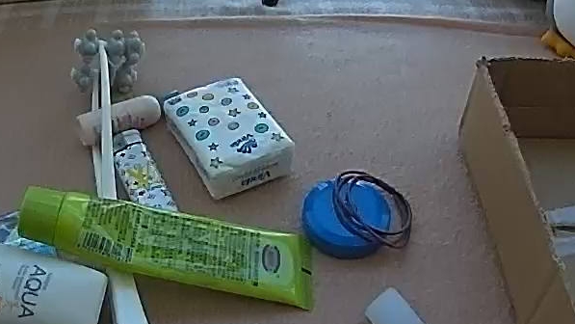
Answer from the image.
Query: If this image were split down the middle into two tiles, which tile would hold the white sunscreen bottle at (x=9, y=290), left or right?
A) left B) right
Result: A
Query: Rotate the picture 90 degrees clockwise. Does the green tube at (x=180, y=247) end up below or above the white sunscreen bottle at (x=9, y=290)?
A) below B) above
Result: A
